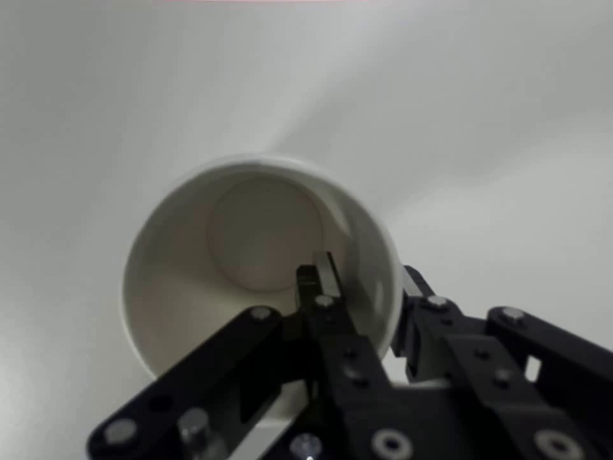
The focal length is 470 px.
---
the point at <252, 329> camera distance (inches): 4.5
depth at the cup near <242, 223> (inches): 8.6
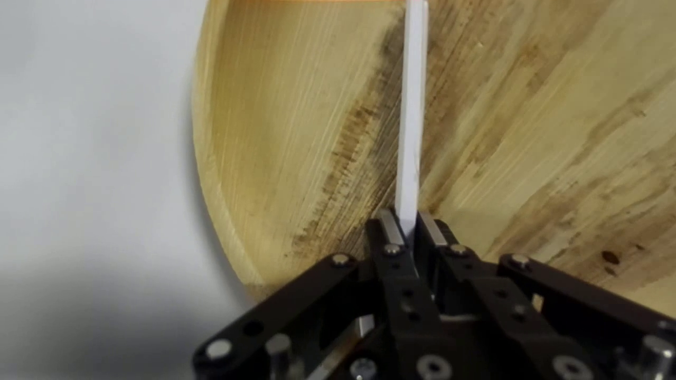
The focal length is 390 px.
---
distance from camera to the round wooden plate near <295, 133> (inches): 6.9
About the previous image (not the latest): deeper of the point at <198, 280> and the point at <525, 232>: point at <525, 232>
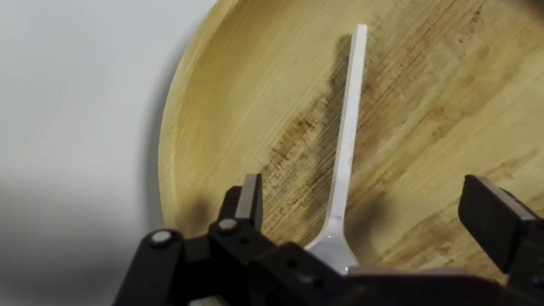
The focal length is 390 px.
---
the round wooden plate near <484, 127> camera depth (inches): 7.7
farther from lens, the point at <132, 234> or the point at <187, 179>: point at <132, 234>
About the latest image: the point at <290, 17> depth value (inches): 7.8
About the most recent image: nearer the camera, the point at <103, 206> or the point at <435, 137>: point at <435, 137>
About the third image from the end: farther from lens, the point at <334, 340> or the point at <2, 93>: point at <2, 93>
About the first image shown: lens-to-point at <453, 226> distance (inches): 9.4
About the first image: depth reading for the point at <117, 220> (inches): 9.0
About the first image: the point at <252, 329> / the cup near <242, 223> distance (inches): 4.3
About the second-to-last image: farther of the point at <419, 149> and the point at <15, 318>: point at <15, 318>
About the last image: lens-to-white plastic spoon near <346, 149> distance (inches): 7.9
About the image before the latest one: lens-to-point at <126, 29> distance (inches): 7.2
